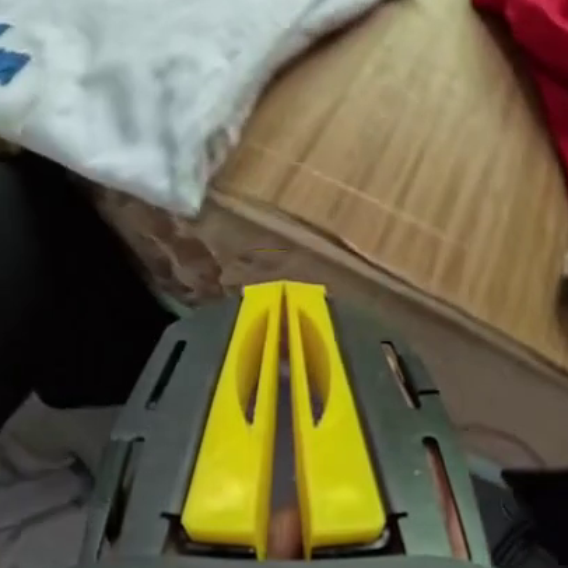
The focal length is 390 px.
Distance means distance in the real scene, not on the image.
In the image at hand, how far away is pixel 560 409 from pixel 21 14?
699 mm

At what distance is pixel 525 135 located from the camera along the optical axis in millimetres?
329

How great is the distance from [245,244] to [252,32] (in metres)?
0.19

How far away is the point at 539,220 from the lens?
30.1 cm

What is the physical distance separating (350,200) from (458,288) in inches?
4.12

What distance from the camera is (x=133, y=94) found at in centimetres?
28.6

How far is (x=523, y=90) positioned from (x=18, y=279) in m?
0.53

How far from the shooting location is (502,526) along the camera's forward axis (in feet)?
2.90

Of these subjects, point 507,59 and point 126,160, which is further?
point 507,59

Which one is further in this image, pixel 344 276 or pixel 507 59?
pixel 507 59

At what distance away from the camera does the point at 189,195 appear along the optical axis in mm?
267

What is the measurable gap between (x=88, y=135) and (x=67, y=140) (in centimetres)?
1.9

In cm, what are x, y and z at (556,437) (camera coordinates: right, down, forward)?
(26.5, 14.5, 30.7)

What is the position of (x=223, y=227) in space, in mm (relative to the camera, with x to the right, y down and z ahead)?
(-47, -45, 302)

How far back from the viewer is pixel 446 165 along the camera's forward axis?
0.31 metres

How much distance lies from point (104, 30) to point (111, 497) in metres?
0.42

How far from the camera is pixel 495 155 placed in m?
0.32

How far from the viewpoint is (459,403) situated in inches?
13.14

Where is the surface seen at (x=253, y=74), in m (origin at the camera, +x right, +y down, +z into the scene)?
(-0.024, -0.169, 0.293)

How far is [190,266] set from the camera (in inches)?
13.94
